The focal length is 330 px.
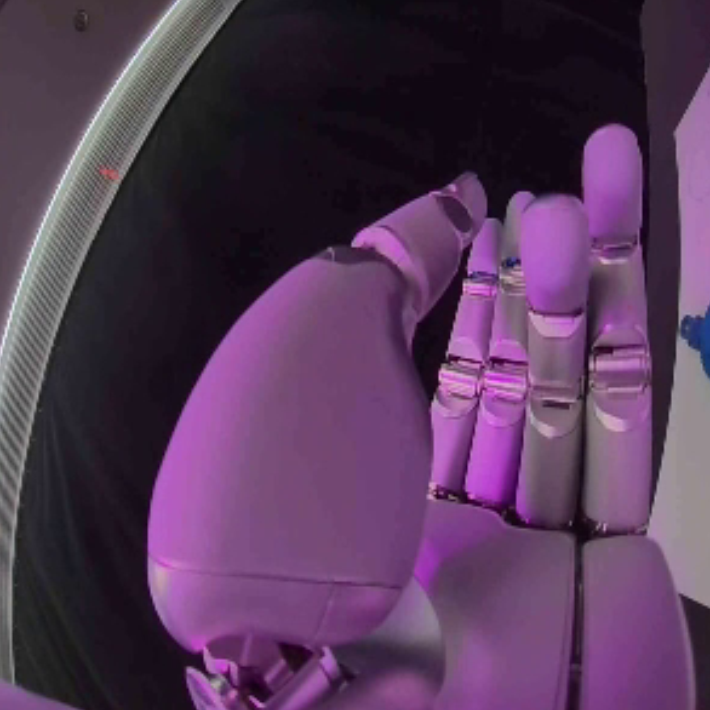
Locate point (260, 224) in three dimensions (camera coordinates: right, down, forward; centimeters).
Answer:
(-27.9, -29.7, 90.4)

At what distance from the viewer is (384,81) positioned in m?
0.85

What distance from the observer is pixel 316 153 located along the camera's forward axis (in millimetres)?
884

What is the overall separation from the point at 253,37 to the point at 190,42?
46.1 centimetres

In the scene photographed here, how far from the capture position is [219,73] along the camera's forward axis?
3.925ft

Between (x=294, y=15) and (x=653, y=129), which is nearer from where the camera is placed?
(x=653, y=129)

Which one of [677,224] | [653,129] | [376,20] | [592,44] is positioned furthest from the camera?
[376,20]

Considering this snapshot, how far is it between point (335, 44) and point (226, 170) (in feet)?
1.75

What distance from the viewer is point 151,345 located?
971 millimetres

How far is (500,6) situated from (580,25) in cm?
27.5

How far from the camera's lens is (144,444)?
0.92 metres

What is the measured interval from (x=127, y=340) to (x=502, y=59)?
4.647ft

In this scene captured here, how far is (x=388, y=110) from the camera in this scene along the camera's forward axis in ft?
2.70

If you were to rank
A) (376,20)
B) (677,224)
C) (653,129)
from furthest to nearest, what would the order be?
1. (376,20)
2. (653,129)
3. (677,224)

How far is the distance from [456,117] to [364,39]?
0.48 meters

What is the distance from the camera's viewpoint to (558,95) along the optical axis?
642 mm

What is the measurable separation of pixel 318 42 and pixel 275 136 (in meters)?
0.39

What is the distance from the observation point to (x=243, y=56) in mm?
1163

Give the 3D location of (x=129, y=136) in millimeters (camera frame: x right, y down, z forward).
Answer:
(-1098, -775, 1221)

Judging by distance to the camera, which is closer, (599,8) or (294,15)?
(599,8)

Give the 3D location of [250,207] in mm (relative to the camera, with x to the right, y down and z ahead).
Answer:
(-324, -350, 933)

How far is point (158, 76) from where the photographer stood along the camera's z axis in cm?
124.7

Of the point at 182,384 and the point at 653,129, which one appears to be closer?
the point at 653,129
